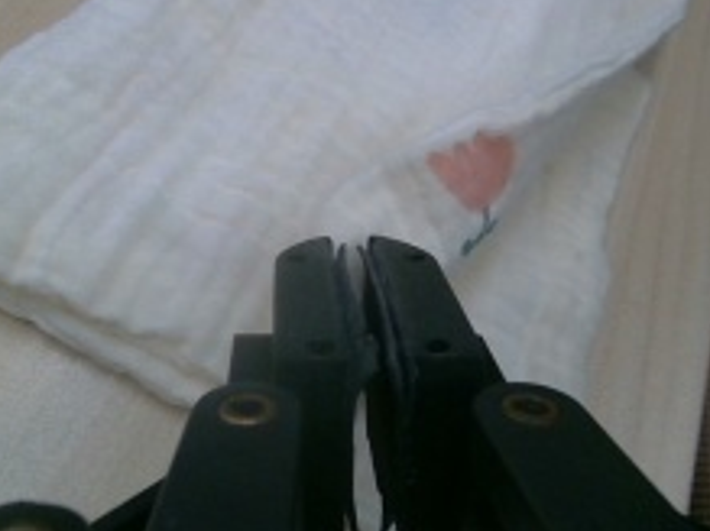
the depth at the point at (x=439, y=37), in cm? Round it. Use a full sentence.
Answer: The distance between the camera and the point at (x=439, y=37) comes out to 19 centimetres.
the depth at the point at (x=228, y=441), in cm? Round it. Use a full sentence.
Answer: The distance between the camera and the point at (x=228, y=441) comes out to 6 centimetres.
the depth at the point at (x=397, y=448), in cm? Round it. Use a full sentence.
Answer: The distance between the camera and the point at (x=397, y=448) comes out to 8 centimetres.
the depth at the point at (x=277, y=153), in cm? Round it. Use a full sentence.
Answer: The distance between the camera and the point at (x=277, y=153) comes out to 16 centimetres.
